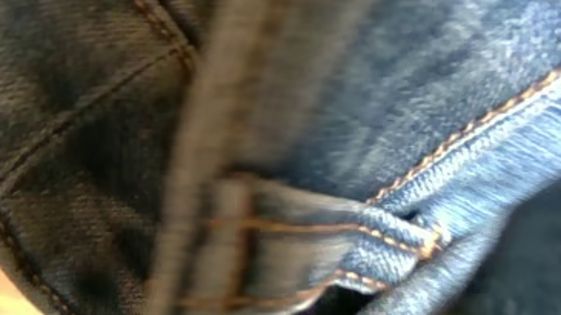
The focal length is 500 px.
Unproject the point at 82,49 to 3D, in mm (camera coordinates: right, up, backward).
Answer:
(-46, 25, -113)

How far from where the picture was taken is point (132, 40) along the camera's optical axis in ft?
0.38

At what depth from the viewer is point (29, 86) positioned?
0.11 metres

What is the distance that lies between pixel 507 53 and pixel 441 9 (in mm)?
18

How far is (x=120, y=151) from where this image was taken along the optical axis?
0.368 ft

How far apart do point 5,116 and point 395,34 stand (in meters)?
0.09

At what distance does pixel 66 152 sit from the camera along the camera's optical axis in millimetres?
109

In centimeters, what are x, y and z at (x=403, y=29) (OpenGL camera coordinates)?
(2.5, 2.6, -11.1)

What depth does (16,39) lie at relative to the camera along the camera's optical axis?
108mm

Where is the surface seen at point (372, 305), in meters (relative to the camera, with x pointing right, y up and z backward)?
(0.016, -0.026, -0.089)

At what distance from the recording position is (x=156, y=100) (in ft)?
0.38

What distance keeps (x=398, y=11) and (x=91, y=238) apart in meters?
0.08

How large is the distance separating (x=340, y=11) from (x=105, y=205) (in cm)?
6.6

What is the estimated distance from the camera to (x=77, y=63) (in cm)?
11.2

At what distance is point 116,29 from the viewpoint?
4.54 inches

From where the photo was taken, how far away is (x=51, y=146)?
0.11m

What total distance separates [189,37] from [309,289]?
68 mm
